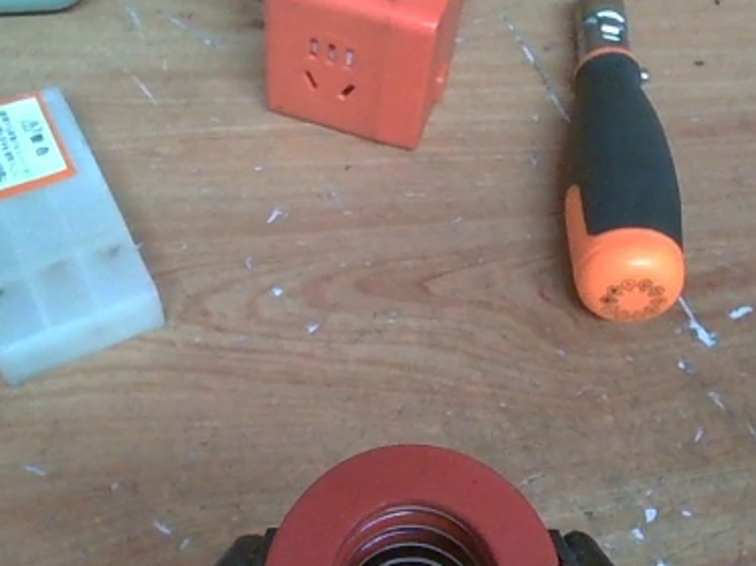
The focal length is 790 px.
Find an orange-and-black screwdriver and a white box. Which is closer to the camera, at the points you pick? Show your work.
Orange-and-black screwdriver: pixel (623, 195), depth: about 24.7 cm
White box: pixel (61, 290), depth: about 22.4 cm
Compare the depths: 22.4 < 24.7
Closer to the camera: white box
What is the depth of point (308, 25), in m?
0.261
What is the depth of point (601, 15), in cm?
32.8
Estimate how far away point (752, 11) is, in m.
0.380
